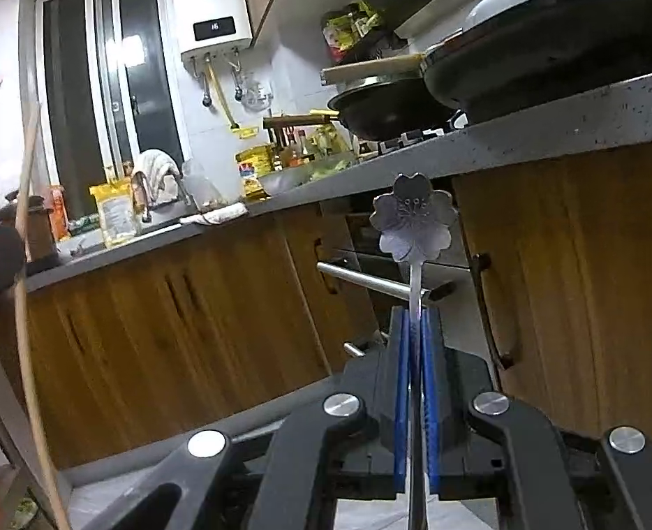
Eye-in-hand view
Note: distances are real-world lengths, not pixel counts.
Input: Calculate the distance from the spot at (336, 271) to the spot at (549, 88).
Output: I get 638 millimetres.
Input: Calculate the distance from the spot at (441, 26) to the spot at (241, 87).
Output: I get 1092 millimetres.
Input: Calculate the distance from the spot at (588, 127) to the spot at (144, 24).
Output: I get 2342 millimetres.
